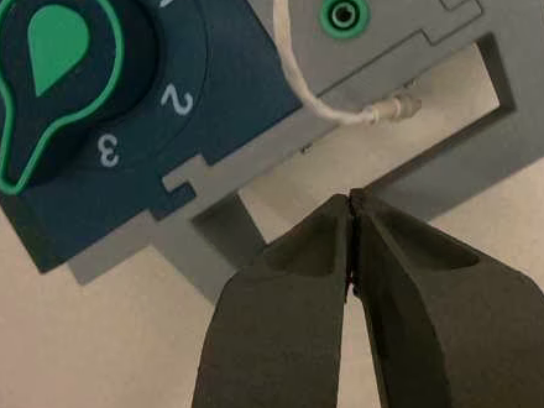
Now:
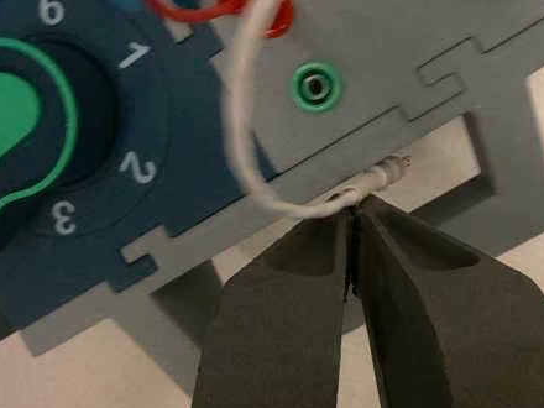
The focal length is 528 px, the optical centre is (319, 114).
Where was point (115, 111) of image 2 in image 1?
[156, 47]
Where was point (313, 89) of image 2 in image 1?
[341, 17]
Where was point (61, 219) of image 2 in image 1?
[105, 152]
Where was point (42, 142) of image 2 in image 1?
[92, 68]
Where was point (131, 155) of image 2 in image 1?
[171, 88]
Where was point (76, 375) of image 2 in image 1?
[111, 332]
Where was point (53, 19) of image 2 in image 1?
out of view
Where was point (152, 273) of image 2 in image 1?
[191, 201]
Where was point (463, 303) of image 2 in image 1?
on the gripper
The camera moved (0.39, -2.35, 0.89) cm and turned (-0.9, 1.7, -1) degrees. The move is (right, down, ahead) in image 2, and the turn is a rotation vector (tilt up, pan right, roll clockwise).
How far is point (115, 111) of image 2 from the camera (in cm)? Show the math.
Same point in image 1: (156, 47)
Lens distortion: small
Corrected for the turn = (156, 47) rotated by (0.9, -1.7, 1) degrees = (140, 35)
Parallax in y = 35 - 111 = -76 px
Pixels from centre = 35 - 114 = -79 px
Depth = (focal length * move down - pixels from centre * move ahead) / parallax = (528 * (-2.35) - (-79) * 0.89) / (-76) = (-1240.8 - (-70.31)) / (-76) = -1170.49 / (-76) = 15.4 cm
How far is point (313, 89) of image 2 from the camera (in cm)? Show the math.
Same point in image 1: (341, 17)
Lens distortion: small
Corrected for the turn = (341, 17) rotated by (0.9, -1.7, 1) degrees = (327, 9)
Parallax in y = 9 - 89 = -80 px
Pixels from centre = 9 - 114 = -105 px
Depth = (focal length * move down - pixels from centre * move ahead) / parallax = (528 * (-2.35) - (-105) * 0.89) / (-80) = (-1240.8 - (-93.45)) / (-80) = -1147.35 / (-80) = 14.3 cm
